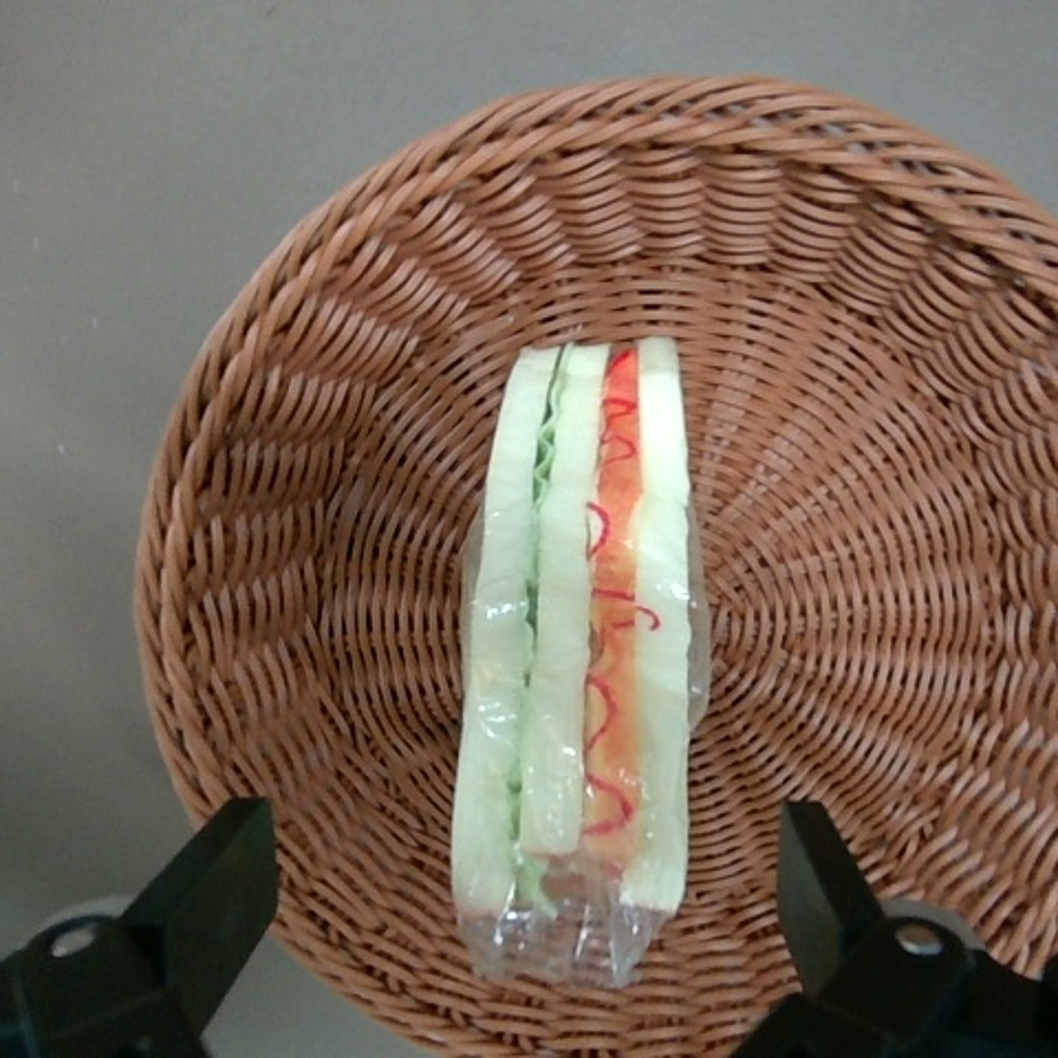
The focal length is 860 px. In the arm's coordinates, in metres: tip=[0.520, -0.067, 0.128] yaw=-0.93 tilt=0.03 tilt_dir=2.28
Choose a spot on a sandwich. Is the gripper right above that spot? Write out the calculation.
Sandwich: at (574, 664)
Going straight down, the gripper lands at: (535, 806)
Offset right in the picture ~ 0.007 m
Offset up in the picture ~ 0.023 m
Picture right, in the arm's axes = (cos(yaw), sin(yaw)) = (cos(-0.93), sin(-0.93)) = (0.598, -0.802)
Picture up, in the arm's axes = (-sin(yaw), cos(yaw)) = (0.802, 0.598)
Move = offset right * picture right + offset up * picture up = 0.007 * (0.598, -0.802) + 0.023 * (0.802, 0.598) = (0.023, 0.008) m
Goal = tip + move = (0.520, -0.067) + (0.023, 0.008) = (0.543, -0.059) m
Distance to move = sqrt(0.023**2 + 0.008**2) = 0.024 m
Lined up (within 0.02 m)? 0.024 >= 0.02, so no
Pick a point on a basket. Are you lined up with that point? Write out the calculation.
Basket: at (944, 554)
Going straight down, the gripper lands at: (535, 806)
Offset right in the picture ~ 0.119 m
Offset up in the picture ~ 0.029 m
Picture right, in the arm's axes = (cos(yaw), sin(yaw)) = (cos(-0.93), sin(-0.93)) = (0.598, -0.802)
Picture up, in the arm's axes = (-sin(yaw), cos(yaw)) = (0.802, 0.598)
Move = offset right * picture right + offset up * picture up = 0.119 * (0.598, -0.802) + 0.029 * (0.802, 0.598) = (0.094, -0.078) m
Goal = tip + move = (0.520, -0.067) + (0.094, -0.078) = (0.614, -0.145) m
Distance to move = sqrt(0.094**2 + (-0.078)**2) = 0.122 m
Lined up (within 0.02 m)? 0.122 >= 0.02, so no
